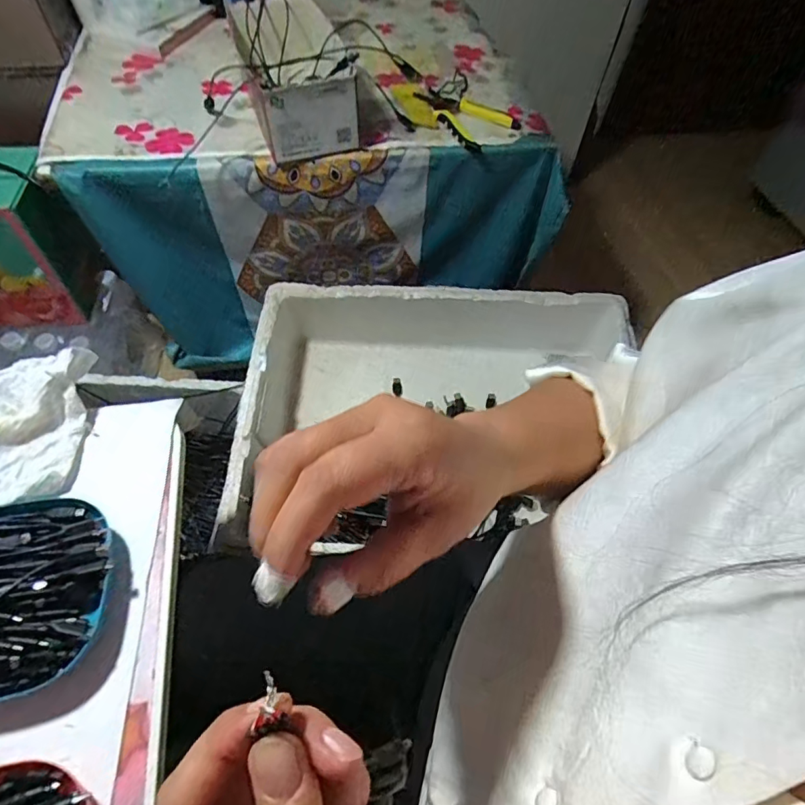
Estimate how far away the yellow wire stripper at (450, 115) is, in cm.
76.3
